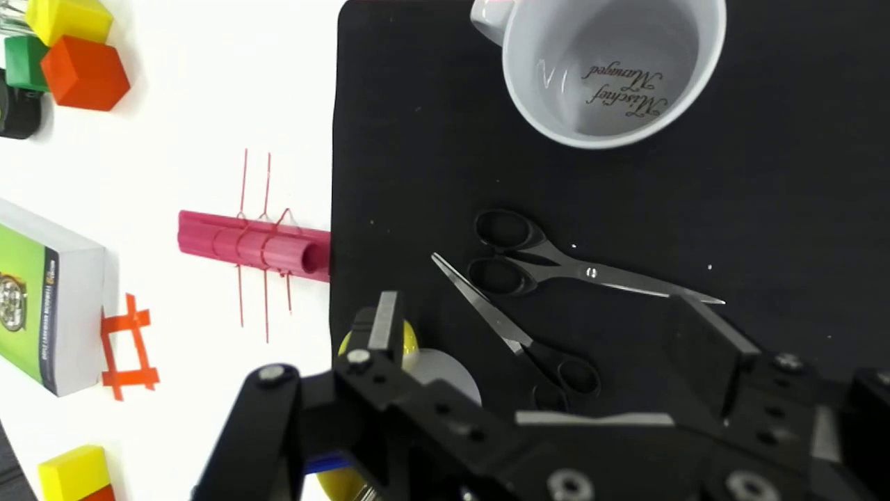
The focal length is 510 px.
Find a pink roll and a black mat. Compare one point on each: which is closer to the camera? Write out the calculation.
Pink roll: at (249, 243), depth ≈ 43.0 cm
Black mat: at (402, 175), depth ≈ 38.1 cm
Comparison: 38.1 < 43.0
Answer: black mat
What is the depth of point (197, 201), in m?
0.494
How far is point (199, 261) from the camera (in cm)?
50.1
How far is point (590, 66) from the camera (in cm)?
30.7
